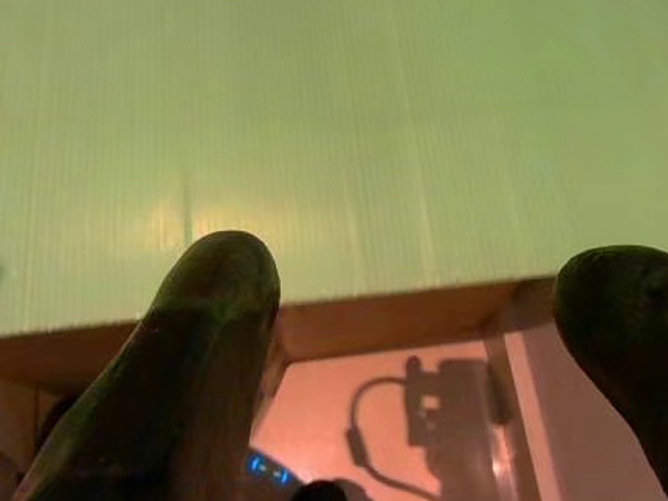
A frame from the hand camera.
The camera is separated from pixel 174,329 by 7 cm.
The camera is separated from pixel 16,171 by 25 cm.
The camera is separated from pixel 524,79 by 26 cm.
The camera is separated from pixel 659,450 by 8 cm.
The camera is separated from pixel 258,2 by 27 cm.
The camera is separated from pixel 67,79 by 26 cm.
